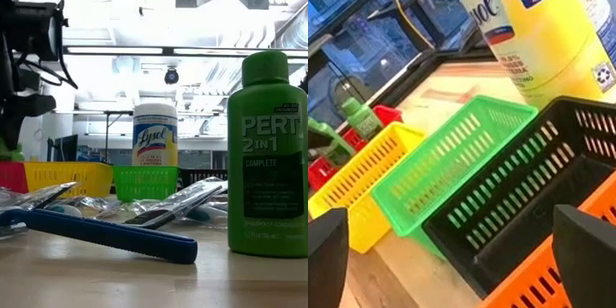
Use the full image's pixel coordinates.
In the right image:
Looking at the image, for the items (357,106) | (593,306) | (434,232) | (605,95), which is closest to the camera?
(593,306)

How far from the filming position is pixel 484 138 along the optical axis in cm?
44.1

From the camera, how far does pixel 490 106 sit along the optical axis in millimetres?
418

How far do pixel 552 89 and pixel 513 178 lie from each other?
0.097 meters

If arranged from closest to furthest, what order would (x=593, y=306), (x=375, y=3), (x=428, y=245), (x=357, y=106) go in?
(x=593, y=306) → (x=428, y=245) → (x=357, y=106) → (x=375, y=3)

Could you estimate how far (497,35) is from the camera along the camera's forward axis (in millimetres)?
359

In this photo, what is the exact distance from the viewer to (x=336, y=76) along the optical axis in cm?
331.9

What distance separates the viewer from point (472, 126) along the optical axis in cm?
43.6

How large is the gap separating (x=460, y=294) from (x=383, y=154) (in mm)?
255

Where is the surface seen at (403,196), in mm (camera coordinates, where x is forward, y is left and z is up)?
(420, 62, -44)

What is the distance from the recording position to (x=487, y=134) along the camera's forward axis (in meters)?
0.441

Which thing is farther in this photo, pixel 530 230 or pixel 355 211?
pixel 355 211

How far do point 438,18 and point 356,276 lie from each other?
2.604 meters

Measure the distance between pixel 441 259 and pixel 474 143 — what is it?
0.435 ft

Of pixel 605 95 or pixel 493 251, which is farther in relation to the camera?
pixel 605 95

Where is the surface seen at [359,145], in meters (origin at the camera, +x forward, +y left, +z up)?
(0.607, 0.157, 0.012)

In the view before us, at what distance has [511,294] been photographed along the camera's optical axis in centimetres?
22.1

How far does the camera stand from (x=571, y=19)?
0.339 meters

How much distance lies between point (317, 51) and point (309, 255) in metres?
1.174

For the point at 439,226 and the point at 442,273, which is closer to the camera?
the point at 439,226

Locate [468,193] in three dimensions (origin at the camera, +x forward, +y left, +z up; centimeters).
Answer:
(32.4, -0.4, -3.1)

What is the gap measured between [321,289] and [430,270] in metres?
0.288

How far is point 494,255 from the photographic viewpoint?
0.325 meters
